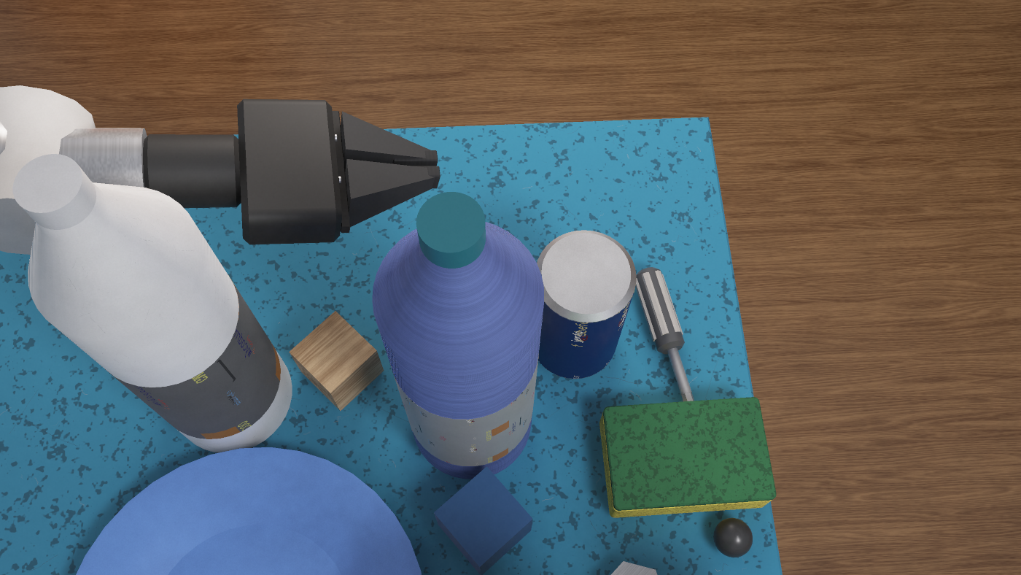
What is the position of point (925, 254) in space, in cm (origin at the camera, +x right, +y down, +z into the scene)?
(73.5, -5.9, 165.8)

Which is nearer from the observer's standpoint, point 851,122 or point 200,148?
point 200,148

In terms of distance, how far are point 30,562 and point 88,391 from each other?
0.125 m

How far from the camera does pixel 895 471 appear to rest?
150.0 centimetres

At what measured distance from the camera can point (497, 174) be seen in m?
0.776

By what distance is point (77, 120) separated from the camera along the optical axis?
592 mm

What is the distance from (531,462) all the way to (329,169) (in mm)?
252

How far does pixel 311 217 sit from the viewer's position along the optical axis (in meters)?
0.604

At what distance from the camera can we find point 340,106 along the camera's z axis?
177.5 centimetres

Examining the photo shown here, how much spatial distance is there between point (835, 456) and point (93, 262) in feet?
4.330

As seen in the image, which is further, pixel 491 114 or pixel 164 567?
pixel 491 114

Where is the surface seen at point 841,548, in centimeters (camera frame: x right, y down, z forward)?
(51.3, 40.4, 145.1)

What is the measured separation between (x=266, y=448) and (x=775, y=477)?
1041mm

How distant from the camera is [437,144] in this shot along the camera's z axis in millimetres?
787

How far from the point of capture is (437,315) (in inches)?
17.26

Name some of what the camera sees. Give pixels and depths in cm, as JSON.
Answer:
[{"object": "screwdriver", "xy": [663, 322], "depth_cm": 69.9}, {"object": "ball", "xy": [733, 537], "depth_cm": 63.3}]

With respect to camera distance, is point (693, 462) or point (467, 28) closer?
point (693, 462)

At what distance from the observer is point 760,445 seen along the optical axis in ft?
2.135
